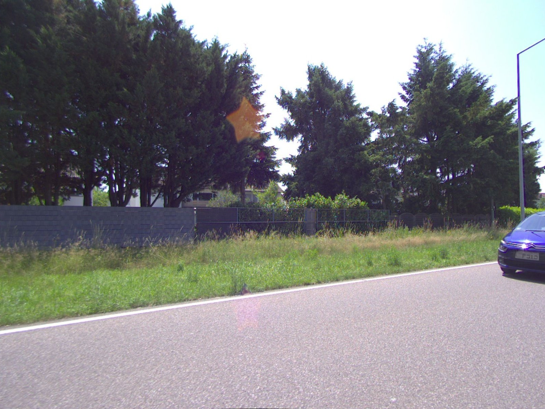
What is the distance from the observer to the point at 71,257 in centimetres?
816

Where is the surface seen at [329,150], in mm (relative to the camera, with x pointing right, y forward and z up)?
(5031, 30042, 4609)

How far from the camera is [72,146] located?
1190 cm

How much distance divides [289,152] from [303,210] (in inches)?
588

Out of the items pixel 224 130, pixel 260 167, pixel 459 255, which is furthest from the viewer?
pixel 260 167

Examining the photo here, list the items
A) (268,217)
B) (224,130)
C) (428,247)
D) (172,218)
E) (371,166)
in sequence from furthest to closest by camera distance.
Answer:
(371,166) → (268,217) → (172,218) → (224,130) → (428,247)

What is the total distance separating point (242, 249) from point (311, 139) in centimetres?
2778

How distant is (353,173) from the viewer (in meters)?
29.0

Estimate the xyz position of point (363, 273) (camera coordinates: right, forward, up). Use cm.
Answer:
(219, 813, -160)

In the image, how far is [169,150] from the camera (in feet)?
45.3

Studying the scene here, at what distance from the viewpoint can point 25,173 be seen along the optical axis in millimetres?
14583

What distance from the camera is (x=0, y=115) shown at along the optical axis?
33.0ft

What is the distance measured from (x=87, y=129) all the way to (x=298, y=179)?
21620mm

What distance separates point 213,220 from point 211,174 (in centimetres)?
257

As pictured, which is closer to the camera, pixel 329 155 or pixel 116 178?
pixel 116 178

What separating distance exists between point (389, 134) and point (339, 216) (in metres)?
8.33

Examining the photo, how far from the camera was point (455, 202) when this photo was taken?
3121 centimetres

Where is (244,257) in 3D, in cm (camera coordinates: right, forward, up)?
(-82, 977, -150)

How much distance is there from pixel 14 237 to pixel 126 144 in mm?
5789

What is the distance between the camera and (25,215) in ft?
43.4

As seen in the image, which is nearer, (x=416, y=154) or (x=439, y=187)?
(x=416, y=154)

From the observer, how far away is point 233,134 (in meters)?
15.6
